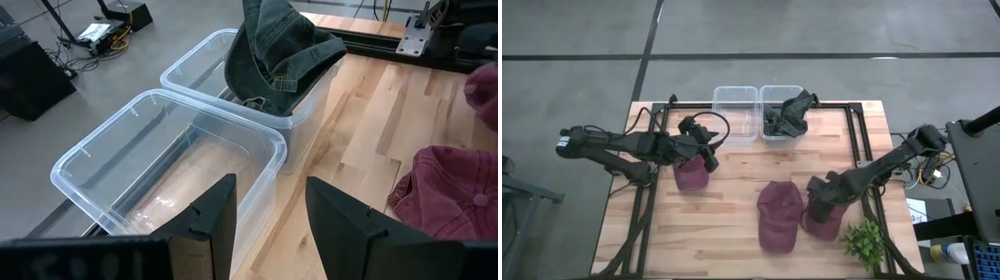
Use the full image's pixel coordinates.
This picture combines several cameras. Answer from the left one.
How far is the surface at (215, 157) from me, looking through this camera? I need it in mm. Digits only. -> 475
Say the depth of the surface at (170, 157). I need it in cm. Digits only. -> 47.3
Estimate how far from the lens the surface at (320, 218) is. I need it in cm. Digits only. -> 8.9
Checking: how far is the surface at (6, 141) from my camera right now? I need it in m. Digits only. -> 1.968
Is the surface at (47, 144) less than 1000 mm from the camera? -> Nope
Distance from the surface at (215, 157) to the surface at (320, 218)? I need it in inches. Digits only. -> 15.6
